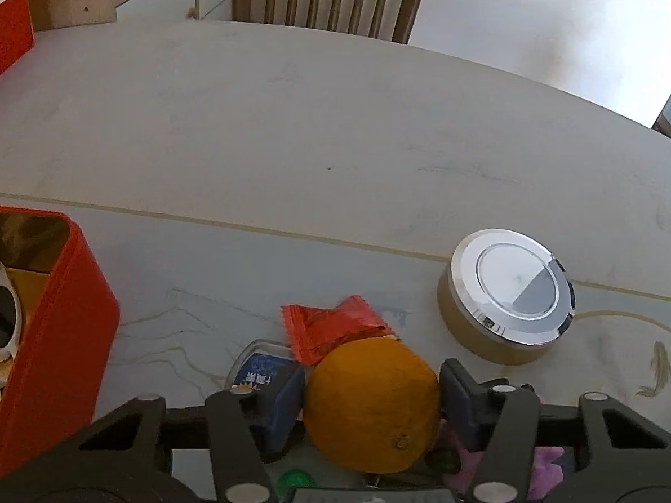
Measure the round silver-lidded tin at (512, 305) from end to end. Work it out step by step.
True size ≈ 7.2 cm
Edge pixels: (455, 248), (551, 344)
Size in the image = √((551 - 455)² + (344 - 248)²) = 136 px
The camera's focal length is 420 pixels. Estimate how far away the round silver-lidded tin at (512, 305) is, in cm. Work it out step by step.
Distance = focal length · true size / size in the image = 420 · 7.2 / 136 = 22.2 cm
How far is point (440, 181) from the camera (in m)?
0.293
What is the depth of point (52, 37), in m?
0.374
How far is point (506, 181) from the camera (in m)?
0.308
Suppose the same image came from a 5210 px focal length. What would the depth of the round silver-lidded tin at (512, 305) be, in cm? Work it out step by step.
Distance = focal length · true size / size in the image = 5210 · 7.2 / 136 = 275.8 cm
